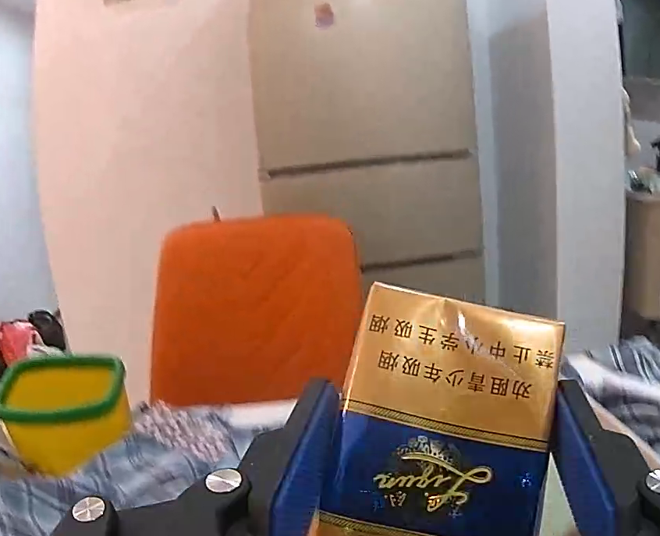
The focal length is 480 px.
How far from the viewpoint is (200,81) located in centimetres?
149.8

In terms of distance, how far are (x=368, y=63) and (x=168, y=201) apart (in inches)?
34.73

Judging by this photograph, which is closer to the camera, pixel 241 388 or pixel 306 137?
pixel 241 388

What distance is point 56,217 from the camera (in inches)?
62.22

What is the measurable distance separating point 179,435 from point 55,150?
1520 mm

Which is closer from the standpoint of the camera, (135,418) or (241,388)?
(135,418)

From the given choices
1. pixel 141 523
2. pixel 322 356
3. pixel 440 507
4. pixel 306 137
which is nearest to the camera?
pixel 141 523

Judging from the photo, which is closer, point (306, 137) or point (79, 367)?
point (79, 367)

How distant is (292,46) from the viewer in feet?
3.327

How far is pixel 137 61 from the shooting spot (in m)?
1.469

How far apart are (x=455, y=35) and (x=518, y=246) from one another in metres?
0.768

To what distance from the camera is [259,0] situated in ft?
3.228

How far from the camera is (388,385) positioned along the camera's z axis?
108 millimetres

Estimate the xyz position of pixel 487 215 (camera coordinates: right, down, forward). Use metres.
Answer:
(0.563, -0.191, 1.658)

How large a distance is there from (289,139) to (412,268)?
42.2cm

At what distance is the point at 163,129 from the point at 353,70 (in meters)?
0.800

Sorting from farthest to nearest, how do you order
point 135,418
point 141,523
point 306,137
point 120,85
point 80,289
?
point 80,289 > point 120,85 > point 306,137 > point 135,418 > point 141,523

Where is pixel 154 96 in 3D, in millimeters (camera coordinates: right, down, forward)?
(-625, -571, 1501)

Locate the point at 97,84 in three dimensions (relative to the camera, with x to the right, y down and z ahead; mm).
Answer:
(-861, -627, 1479)

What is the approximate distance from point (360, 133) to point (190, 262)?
0.523m

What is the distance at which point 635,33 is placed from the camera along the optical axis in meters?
1.441

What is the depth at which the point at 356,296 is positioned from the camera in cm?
66.3

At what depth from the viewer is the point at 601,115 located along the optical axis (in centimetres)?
113.9
